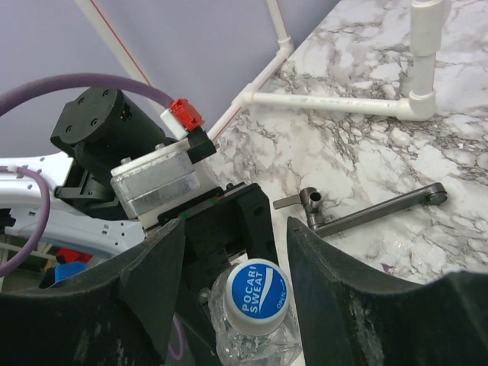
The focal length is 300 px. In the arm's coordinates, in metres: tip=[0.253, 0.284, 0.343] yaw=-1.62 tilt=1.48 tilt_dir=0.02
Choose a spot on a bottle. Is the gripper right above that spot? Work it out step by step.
Bottle: at (255, 323)
Spot straight below the gripper: (399, 318)
Offset right in the picture ~ 0.007 m (measured in the arm's xy plane; from this camera angle, the point appears left of the landing spot)
Offset up in the picture ~ -0.046 m
Picture right, in the arm's axes = (cos(yaw), sin(yaw)) = (cos(-1.62), sin(-1.62)) = (-0.049, -0.999)
Picture up, in the arm's axes = (-sin(yaw), cos(yaw)) = (0.999, -0.049)
Move = offset right * picture right + offset up * picture up = 0.007 * (-0.049, -0.999) + (-0.046) * (0.999, -0.049) = (-0.046, -0.005) m
Goal = tip + move = (0.253, 0.284) + (-0.046, -0.005) = (0.207, 0.279) m
Length of the move = sqrt((-0.046)**2 + (-0.005)**2) = 0.046 m
Lined up (within 0.02 m)? 0.046 >= 0.02, so no
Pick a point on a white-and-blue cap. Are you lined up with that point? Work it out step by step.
White-and-blue cap: at (256, 300)
Spot straight below the gripper: (399, 318)
Offset right in the picture ~ 0.009 m (measured in the arm's xy plane; from this camera angle, the point appears left of the landing spot)
Offset up in the picture ~ -0.037 m (measured in the arm's xy plane; from this camera angle, the point appears above the landing spot)
Picture right, in the arm's axes = (cos(yaw), sin(yaw)) = (cos(-1.62), sin(-1.62)) = (-0.049, -0.999)
Picture up, in the arm's axes = (-sin(yaw), cos(yaw)) = (0.999, -0.049)
Move = offset right * picture right + offset up * picture up = 0.009 * (-0.049, -0.999) + (-0.037) * (0.999, -0.049) = (-0.037, -0.007) m
Goal = tip + move = (0.253, 0.284) + (-0.037, -0.007) = (0.216, 0.277) m
Length of the move = sqrt((-0.037)**2 + (-0.007)**2) = 0.038 m
Lined up (within 0.02 m)? 0.038 >= 0.02, so no
